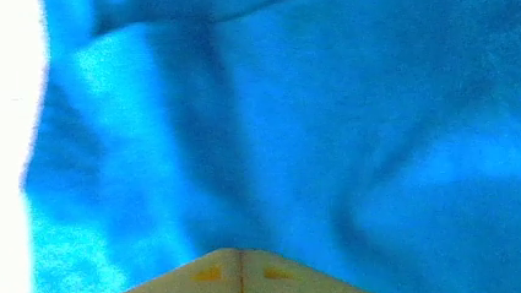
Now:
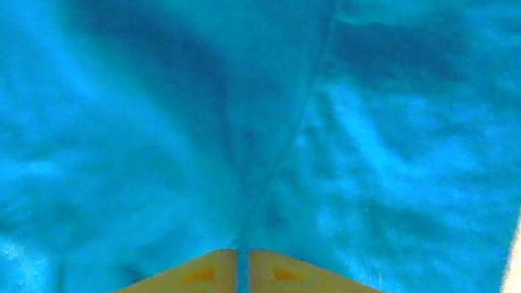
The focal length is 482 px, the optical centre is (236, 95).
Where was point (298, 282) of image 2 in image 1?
on the gripper
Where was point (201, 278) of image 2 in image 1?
on the gripper
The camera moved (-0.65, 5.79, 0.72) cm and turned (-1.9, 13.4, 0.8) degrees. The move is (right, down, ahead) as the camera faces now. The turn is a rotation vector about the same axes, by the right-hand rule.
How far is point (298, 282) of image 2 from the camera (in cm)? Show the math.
Match in image 1: it moves with the camera, so can't triangulate
Depth by eye ≈ 7.6 cm
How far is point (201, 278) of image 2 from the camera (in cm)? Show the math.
Match in image 1: it moves with the camera, so can't triangulate
Depth by eye ≈ 7.8 cm
